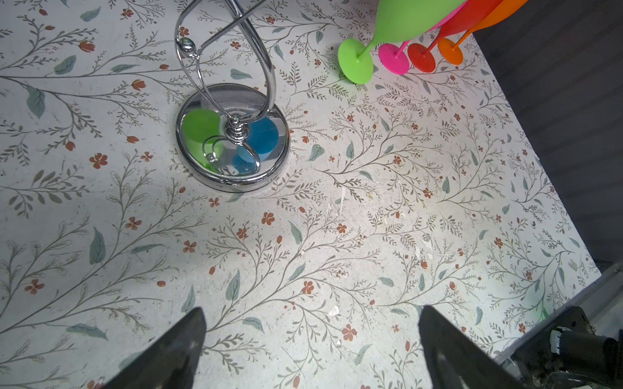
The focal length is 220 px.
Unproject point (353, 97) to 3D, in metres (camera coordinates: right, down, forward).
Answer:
(0.076, -0.165, 0.396)

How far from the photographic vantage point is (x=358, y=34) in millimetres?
448

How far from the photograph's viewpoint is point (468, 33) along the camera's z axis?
487 mm

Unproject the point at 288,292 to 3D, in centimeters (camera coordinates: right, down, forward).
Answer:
(-2.8, 11.2, 26.8)

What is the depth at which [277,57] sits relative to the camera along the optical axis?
14.50 inches

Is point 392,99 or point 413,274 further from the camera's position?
point 392,99

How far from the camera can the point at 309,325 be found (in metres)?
0.264

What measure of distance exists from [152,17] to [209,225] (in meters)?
0.302

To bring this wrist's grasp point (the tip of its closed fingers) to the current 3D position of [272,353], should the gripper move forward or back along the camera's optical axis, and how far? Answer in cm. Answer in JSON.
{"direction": "forward", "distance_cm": 15.0}

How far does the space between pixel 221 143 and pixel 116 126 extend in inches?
4.85

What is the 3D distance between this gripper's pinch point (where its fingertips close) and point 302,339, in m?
0.196

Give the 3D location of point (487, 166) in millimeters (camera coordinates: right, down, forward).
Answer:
(365, -55, 454)

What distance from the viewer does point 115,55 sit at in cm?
28.6

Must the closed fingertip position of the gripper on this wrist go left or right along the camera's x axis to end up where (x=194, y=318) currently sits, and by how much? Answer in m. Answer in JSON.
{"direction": "left", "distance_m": 0.046}

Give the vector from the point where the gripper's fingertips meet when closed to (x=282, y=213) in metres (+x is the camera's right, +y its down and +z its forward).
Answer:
(-0.039, -0.027, 0.200)

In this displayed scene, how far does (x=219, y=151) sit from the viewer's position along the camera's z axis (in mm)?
271

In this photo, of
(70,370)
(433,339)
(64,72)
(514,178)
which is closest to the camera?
(433,339)

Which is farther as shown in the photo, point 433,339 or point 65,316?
point 65,316

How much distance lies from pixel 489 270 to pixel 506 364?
0.418ft

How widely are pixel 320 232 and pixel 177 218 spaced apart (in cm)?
17.7

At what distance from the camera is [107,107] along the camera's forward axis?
10.45 inches

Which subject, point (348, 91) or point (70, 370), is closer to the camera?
point (70, 370)

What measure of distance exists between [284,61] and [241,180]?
0.222m

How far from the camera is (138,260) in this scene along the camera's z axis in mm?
231

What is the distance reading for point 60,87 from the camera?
0.837ft

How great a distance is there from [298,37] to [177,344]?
449 mm

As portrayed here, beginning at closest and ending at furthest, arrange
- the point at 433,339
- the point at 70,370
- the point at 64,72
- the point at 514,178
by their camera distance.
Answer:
the point at 433,339
the point at 70,370
the point at 64,72
the point at 514,178
